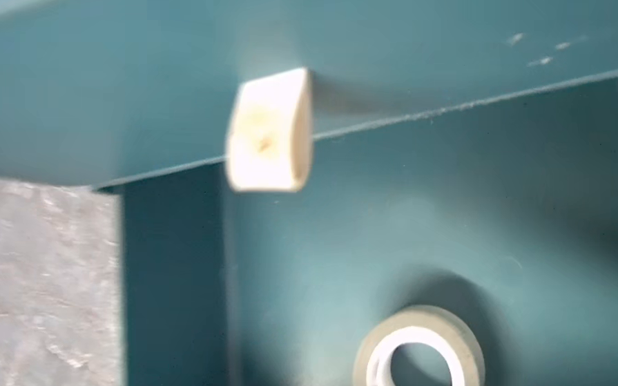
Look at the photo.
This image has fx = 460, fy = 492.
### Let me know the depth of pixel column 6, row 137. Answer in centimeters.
10.5 cm

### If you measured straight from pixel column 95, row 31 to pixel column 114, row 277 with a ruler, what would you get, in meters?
0.316 m

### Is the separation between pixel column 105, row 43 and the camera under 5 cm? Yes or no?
no

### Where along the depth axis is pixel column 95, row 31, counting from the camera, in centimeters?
6.9 cm

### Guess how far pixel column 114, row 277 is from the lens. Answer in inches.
14.1 in

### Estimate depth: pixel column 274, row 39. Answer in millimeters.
75 mm

